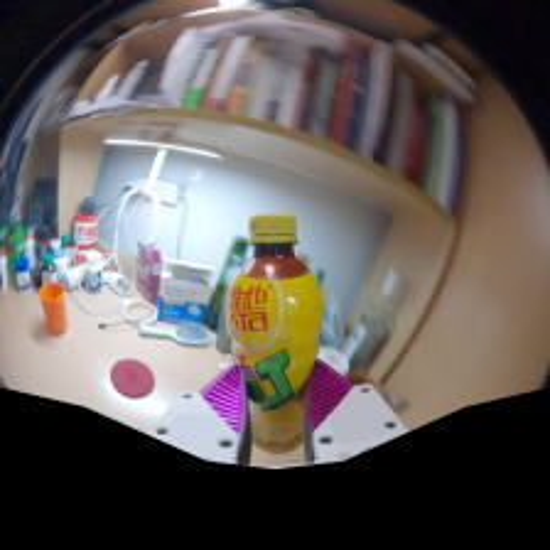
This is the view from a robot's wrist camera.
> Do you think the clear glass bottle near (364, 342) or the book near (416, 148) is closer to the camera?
the book
